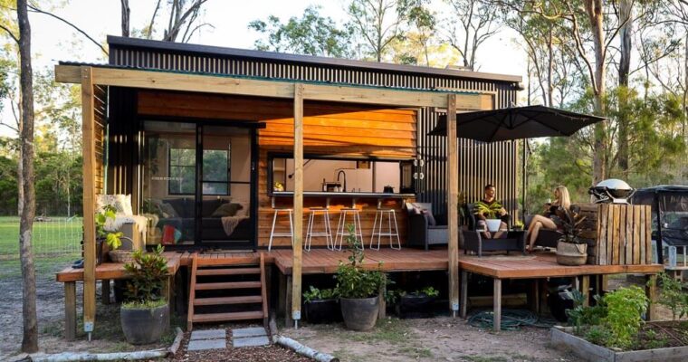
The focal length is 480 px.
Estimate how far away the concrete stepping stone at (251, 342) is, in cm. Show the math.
Edge pixels: (232, 343), (269, 340)
Real span ≈ 34.8 cm
Span in the image = √((269 − 232)² + (343 − 340)²) = 37 px
Distance from the camera = focal length × real span ÷ span in the image = 480 × 34.8 ÷ 37 = 451.5 cm
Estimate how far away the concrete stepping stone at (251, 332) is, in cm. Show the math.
Edge pixels: (232, 334), (266, 331)
Real span ≈ 34.1 cm
Span in the image = √((266 − 232)² + (334 − 331)²) = 34 px
Distance from the camera = focal length × real span ÷ span in the image = 480 × 34.1 ÷ 34 = 481.4 cm
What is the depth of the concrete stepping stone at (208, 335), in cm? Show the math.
Edge pixels: (190, 335), (226, 333)
Real span ≈ 35.1 cm
Span in the image = √((226 − 190)² + (335 − 333)²) = 36 px
Distance from the camera = focal length × real span ÷ span in the image = 480 × 35.1 ÷ 36 = 468.0 cm
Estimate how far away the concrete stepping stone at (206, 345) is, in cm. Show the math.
Edge pixels: (187, 346), (226, 344)
Real span ≈ 35.7 cm
Span in the image = √((226 − 187)² + (346 − 344)²) = 39 px
Distance from the camera = focal length × real span ÷ span in the image = 480 × 35.7 ÷ 39 = 439.4 cm
